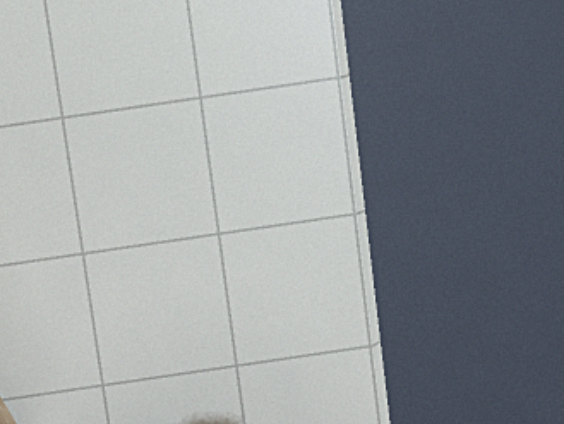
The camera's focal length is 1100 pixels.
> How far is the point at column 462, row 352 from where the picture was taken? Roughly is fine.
approximately 101 centimetres
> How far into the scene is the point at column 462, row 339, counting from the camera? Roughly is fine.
approximately 101 centimetres
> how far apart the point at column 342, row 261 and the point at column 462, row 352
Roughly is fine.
approximately 82 centimetres
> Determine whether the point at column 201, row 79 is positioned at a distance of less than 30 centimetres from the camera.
yes
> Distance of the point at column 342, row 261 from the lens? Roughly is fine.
approximately 21 centimetres
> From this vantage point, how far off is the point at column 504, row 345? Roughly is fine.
approximately 102 centimetres
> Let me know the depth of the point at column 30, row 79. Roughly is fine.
approximately 20 centimetres
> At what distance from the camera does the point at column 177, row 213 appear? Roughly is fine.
approximately 21 centimetres
